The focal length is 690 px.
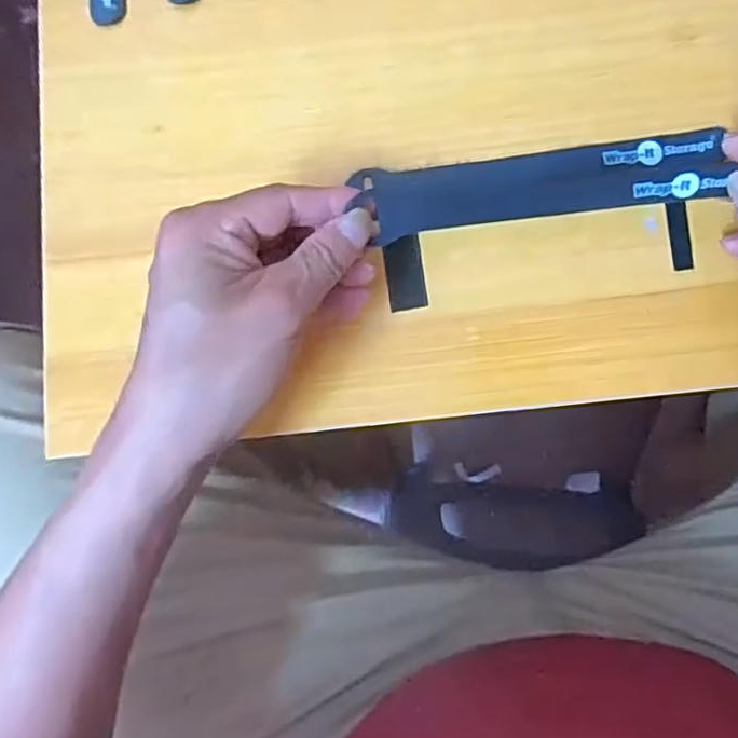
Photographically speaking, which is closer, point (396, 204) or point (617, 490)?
point (396, 204)

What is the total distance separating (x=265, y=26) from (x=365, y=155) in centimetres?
9.4

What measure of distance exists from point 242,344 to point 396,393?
0.112m

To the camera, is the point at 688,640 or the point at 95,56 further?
the point at 688,640

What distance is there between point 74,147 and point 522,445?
2.090 ft

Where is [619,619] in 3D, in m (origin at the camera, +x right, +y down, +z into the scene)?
(0.156, 0.148, 0.438)

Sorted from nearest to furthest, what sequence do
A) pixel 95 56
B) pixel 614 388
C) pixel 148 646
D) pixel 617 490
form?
pixel 614 388 < pixel 95 56 < pixel 148 646 < pixel 617 490

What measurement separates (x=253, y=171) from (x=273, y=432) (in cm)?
13.7

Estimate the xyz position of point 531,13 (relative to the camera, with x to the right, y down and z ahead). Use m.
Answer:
(0.087, -0.192, 0.334)

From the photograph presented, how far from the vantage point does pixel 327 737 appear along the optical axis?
436 mm

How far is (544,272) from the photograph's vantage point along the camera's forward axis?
335 millimetres

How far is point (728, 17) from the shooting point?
0.320 metres

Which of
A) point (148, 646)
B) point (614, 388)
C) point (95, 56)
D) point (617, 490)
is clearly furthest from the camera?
point (617, 490)

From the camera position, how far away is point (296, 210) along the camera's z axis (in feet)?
0.961

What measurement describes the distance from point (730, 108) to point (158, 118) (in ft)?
1.003

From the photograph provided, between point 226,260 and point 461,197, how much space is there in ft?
0.442

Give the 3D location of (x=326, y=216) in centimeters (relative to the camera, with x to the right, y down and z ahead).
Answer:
(-1.8, -6.9, 30.0)

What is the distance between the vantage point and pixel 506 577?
464 millimetres

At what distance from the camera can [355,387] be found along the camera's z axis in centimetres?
36.2

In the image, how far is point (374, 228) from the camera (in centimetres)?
31.0

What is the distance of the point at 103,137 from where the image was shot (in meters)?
0.370

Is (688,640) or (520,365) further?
(688,640)

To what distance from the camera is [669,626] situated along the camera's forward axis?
0.426 m
